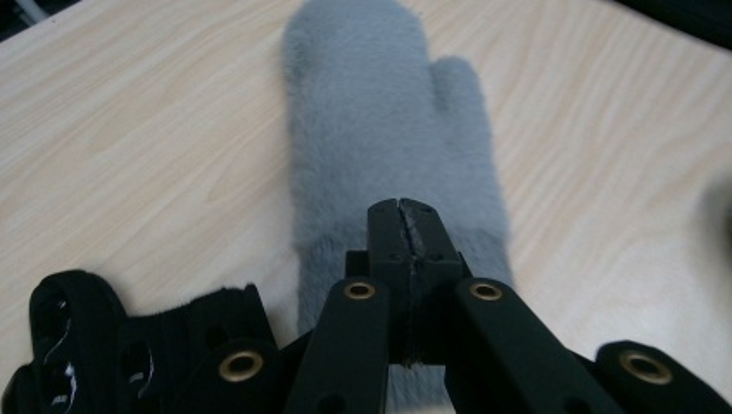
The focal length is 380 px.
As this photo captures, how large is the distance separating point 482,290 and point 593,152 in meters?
0.160

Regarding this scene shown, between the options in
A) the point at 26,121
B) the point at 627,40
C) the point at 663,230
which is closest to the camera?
the point at 663,230

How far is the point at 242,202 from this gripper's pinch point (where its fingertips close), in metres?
0.096

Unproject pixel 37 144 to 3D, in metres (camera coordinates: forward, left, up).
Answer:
(0.194, 0.172, 0.033)

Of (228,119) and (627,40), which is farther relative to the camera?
(627,40)

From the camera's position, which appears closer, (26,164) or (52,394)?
(52,394)

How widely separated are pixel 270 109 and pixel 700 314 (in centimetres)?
22.2

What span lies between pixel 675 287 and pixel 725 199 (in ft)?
0.196

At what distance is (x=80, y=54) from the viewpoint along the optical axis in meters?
0.222

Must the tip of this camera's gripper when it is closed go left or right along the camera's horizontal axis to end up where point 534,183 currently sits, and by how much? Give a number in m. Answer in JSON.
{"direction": "right", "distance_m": 0.074}

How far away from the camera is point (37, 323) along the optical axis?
0.143 m

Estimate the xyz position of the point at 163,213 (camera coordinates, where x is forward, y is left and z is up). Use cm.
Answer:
(17.7, 9.6, -0.3)

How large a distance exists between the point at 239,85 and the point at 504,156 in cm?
15.1

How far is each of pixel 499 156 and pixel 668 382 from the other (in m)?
0.150

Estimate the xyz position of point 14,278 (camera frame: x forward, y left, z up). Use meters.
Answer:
(0.163, 0.154, -0.031)

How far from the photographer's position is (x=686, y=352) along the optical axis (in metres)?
0.150

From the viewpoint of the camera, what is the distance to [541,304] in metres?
0.158

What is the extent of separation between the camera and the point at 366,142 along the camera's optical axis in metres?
0.173

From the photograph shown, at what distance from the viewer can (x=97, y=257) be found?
0.167 meters

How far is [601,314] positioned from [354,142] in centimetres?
13.0

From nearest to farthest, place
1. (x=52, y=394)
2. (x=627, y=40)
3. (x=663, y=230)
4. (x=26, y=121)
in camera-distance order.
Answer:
(x=52, y=394), (x=663, y=230), (x=26, y=121), (x=627, y=40)

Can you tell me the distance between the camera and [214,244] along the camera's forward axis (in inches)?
6.68

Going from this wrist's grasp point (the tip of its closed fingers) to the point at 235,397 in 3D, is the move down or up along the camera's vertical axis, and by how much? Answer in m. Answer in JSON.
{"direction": "down", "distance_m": 0.019}

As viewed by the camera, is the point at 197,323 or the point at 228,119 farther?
the point at 228,119

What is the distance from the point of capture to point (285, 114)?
0.666 ft

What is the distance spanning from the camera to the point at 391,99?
18.5 cm

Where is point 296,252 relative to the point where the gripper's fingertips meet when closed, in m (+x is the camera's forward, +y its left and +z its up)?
(0.054, 0.041, -0.013)
